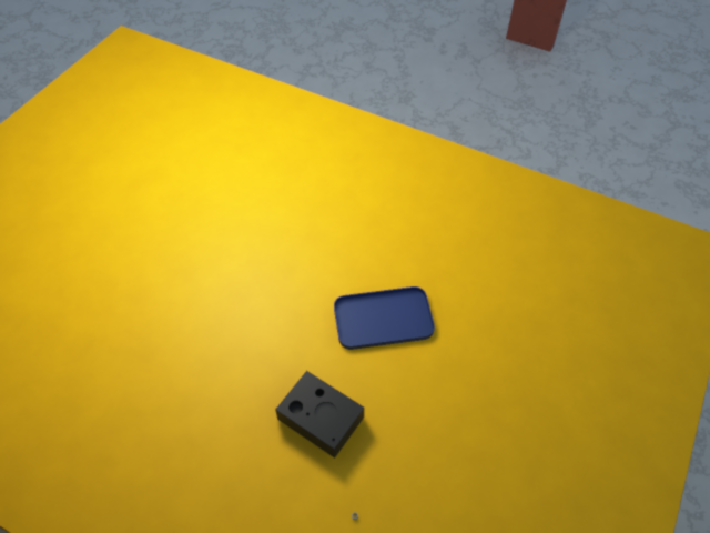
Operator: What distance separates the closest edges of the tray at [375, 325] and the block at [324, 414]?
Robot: 9.5 cm
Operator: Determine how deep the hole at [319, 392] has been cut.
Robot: 2.7 cm
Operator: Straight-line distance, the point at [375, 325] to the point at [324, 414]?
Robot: 22.4 cm
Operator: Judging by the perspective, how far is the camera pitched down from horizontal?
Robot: 54 deg
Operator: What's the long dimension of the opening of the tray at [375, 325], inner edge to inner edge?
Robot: 18.3 cm
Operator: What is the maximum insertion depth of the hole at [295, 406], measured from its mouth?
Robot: 1.3 cm
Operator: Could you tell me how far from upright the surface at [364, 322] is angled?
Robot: 90 deg
